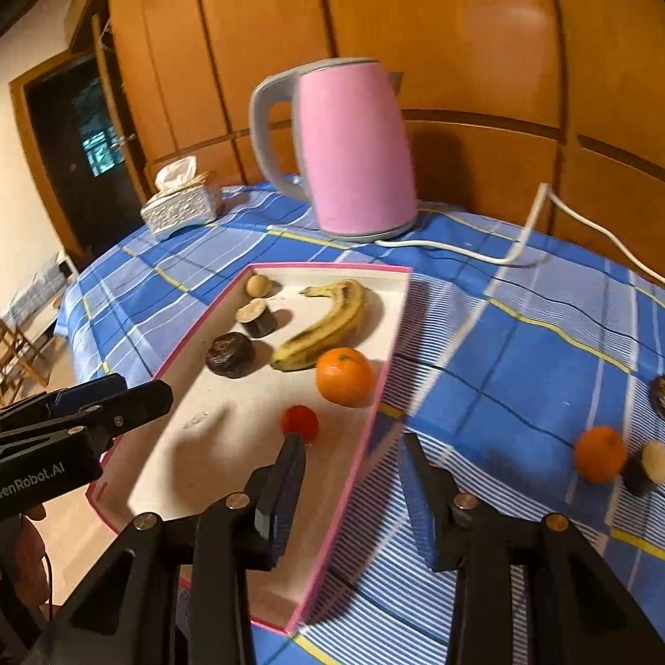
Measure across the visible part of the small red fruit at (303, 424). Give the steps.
Real size ~ 2.5 cm
Edges: (283, 414), (318, 431)
Apparent size = sqrt((318 - 283)**2 + (431 - 414)**2) = 39 px
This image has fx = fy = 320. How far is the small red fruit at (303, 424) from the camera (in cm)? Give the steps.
Depth = focal length * real size / apparent size = 320 * 2.5 / 39 = 20.5 cm
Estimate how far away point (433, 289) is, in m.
0.30
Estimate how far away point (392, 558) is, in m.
0.15
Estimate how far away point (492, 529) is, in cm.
6.4
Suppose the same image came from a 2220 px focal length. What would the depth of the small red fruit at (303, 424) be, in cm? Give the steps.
Depth = focal length * real size / apparent size = 2220 * 2.5 / 39 = 142.3 cm
